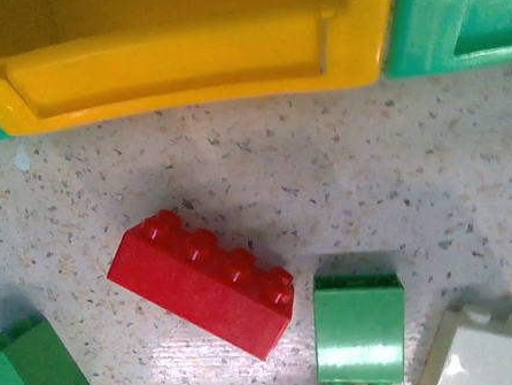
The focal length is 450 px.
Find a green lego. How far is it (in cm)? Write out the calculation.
Position in the image: (358, 309)
Edges: (358, 276), (358, 382)
Size in pixels = 382 − 276 = 106 px
True size ≈ 4.0 cm
Depth = focal length × true size ÷ size in pixels = 450 × 4.0 ÷ 106 = 17.0 cm
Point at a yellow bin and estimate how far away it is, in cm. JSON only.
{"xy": [53, 49], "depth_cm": 12.7}
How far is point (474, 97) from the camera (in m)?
0.15
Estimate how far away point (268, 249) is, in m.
0.18
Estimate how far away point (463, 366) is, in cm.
15.9
